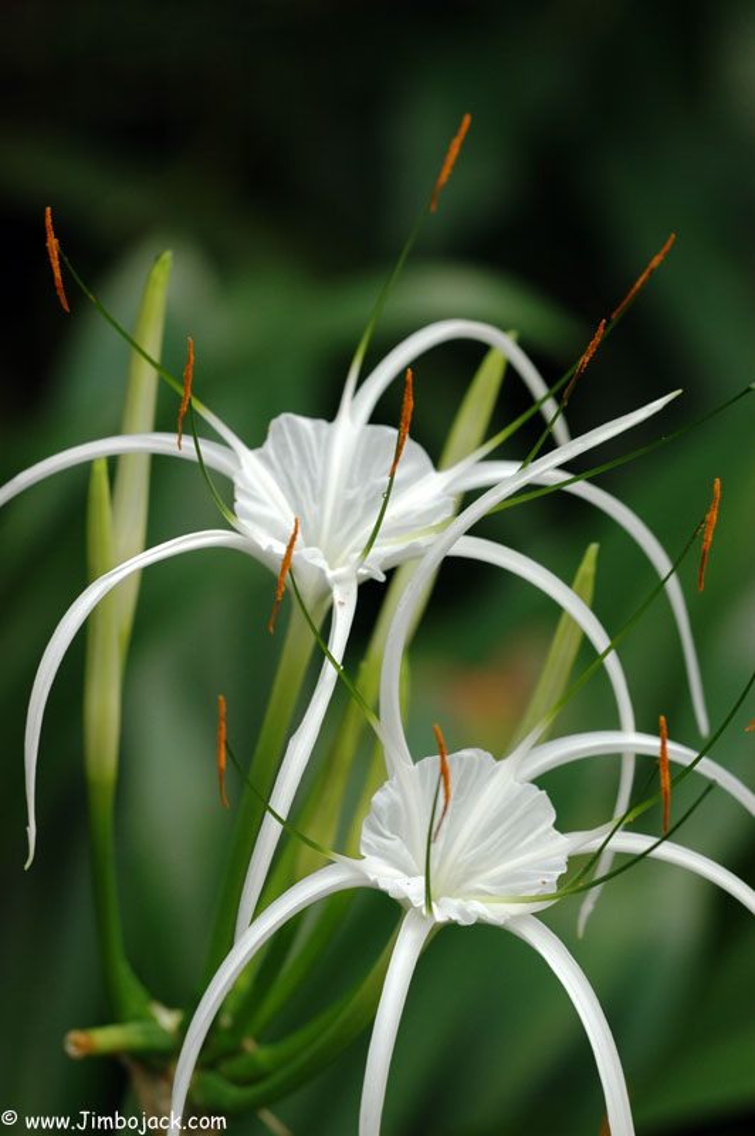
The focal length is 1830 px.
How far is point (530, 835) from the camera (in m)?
0.313
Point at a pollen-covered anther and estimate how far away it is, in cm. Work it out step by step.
Pixel: (664, 774)
Opposite edges: (662, 714), (666, 834)
Apparent size = √((666 - 662)² + (834 - 714)²) = 120 px
Actual size ≈ 1.9 cm
Depth = focal length · actual size / apparent size = 1830 · 1.9 / 120 = 29.0 cm
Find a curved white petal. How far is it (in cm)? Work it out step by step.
Pixel: (460, 531)
Opposite edges: (381, 716), (673, 392)
Apparent size = √((673 - 381)² + (716 - 392)²) = 436 px
Actual size ≈ 7.0 cm
Depth = focal length · actual size / apparent size = 1830 · 7.0 / 436 = 29.4 cm
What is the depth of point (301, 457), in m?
0.343
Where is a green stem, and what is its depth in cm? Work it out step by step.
Pixel: (261, 783)
Opposite edges: (202, 987), (295, 604)
Apparent size = √((295 - 202)² + (987 - 604)²) = 394 px
Actual size ≈ 7.1 cm
Depth = focal length · actual size / apparent size = 1830 · 7.1 / 394 = 33.0 cm
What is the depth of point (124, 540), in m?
0.345
